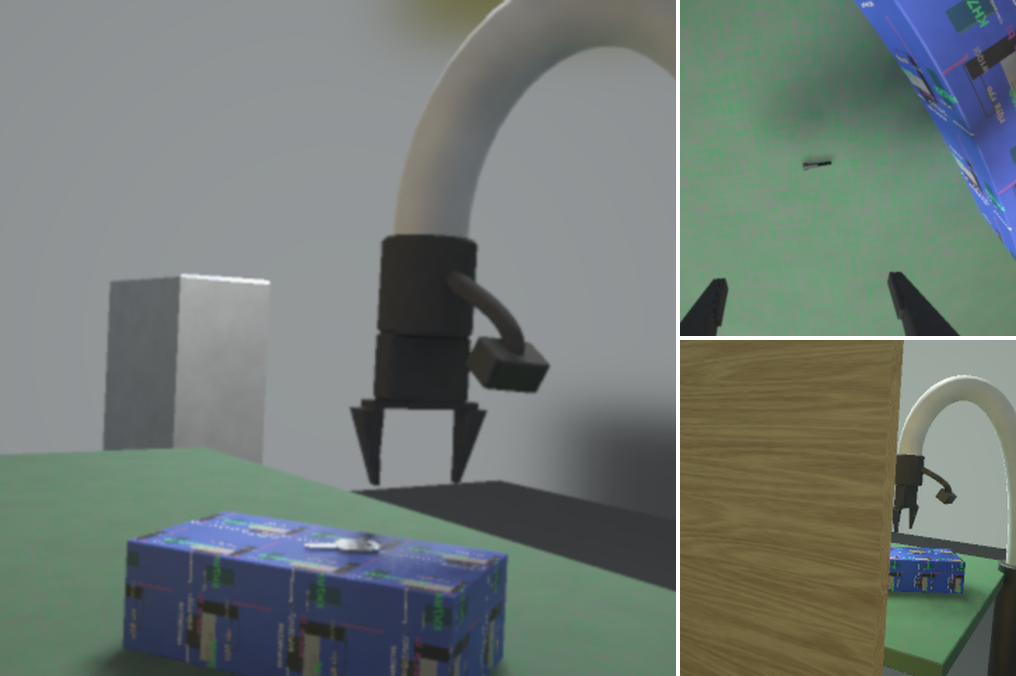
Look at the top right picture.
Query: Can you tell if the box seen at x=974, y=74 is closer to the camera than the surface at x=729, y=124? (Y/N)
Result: Y.
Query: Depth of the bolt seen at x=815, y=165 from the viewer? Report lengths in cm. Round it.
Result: Looking through the camera, the bolt seen at x=815, y=165 is about 18 cm away.
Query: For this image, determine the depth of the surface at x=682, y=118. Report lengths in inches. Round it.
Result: The estimated depth of the surface at x=682, y=118 from the camera is 6 in.
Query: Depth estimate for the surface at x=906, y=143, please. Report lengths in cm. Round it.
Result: The depth of the surface at x=906, y=143 is 19 cm.
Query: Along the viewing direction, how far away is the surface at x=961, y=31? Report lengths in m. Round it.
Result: The surface at x=961, y=31 sits 0.10 m from the camera.
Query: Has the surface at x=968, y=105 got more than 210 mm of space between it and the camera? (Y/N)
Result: N.
